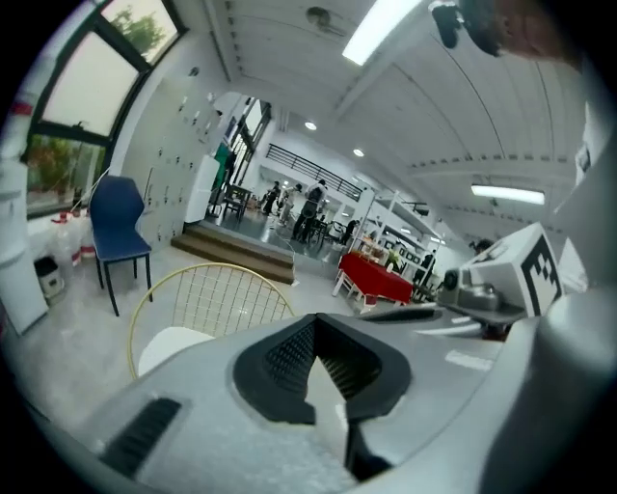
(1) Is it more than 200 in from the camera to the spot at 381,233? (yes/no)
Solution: No
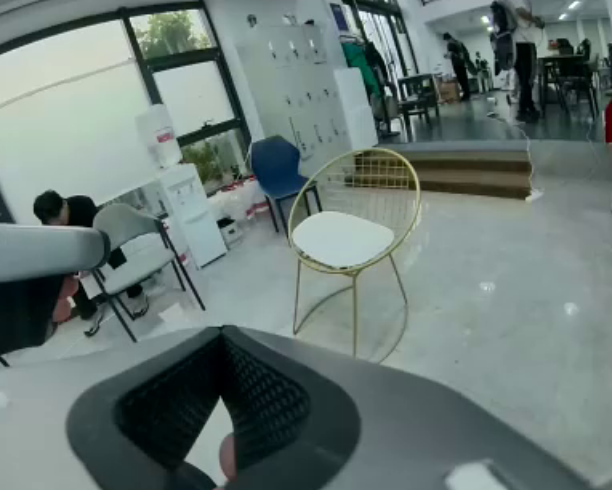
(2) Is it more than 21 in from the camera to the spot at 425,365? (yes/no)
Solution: Yes
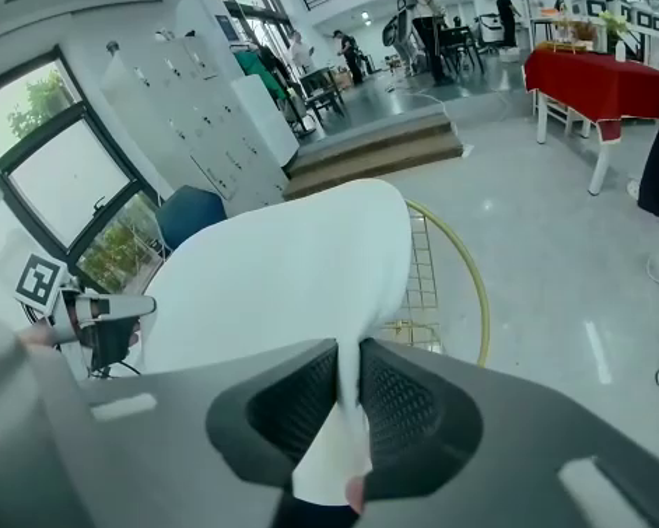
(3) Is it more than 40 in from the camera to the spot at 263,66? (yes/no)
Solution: Yes
